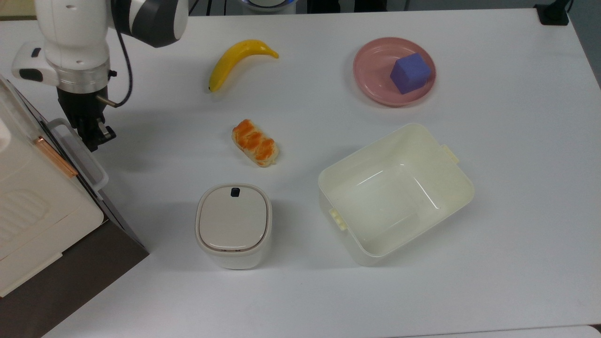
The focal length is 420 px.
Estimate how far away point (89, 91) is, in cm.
63.6
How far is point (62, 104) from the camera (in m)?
0.666
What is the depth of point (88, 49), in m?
0.580
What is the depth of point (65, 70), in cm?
59.3
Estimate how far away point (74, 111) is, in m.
0.668
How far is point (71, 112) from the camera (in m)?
0.670
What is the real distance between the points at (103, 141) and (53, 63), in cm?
15.7
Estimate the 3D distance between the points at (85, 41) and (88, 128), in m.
0.203
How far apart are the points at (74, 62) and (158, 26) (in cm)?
12.7
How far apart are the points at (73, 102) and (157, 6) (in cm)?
20.4
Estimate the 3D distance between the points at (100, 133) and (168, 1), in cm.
26.0
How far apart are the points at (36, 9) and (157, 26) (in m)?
0.150
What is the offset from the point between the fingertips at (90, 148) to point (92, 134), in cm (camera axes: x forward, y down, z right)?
-3.9, -2.3, 2.3
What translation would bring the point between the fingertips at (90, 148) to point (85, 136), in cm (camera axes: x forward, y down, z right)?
-4.9, -1.8, 1.5
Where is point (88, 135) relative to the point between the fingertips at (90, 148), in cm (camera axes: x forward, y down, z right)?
-5.3, -2.0, 2.2
